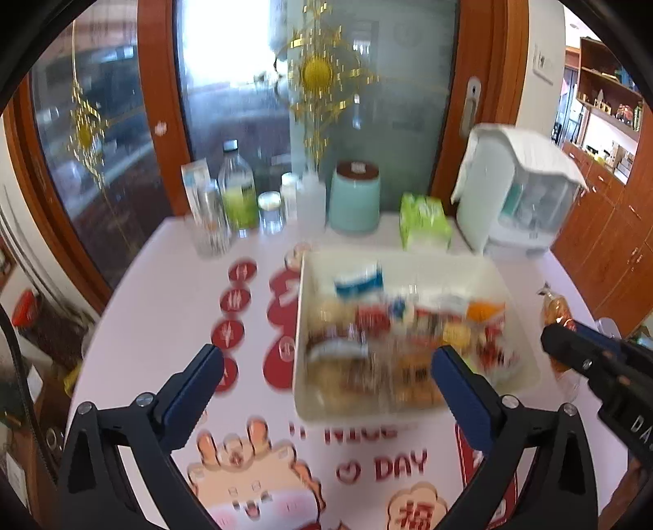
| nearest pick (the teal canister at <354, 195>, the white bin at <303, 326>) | white bin |
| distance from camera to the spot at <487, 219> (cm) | 41.9 |
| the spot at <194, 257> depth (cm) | 47.9 |
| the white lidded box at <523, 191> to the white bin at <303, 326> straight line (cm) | 50.4 |
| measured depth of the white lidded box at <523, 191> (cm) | 37.9 |
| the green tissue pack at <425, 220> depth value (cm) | 45.9 |
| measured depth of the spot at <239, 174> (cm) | 44.7 |
